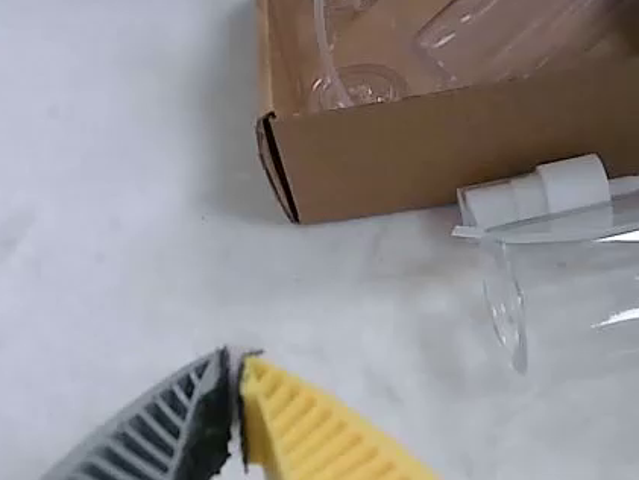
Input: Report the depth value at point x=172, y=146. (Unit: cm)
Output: about 31.8 centimetres
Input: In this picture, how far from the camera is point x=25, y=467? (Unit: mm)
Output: about 239 millimetres
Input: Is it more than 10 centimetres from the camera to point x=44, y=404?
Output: yes
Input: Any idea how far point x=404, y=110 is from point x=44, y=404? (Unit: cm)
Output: about 17.0 centimetres
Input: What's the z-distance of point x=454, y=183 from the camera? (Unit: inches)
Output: about 10.5 inches
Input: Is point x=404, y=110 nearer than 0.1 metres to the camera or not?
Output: no
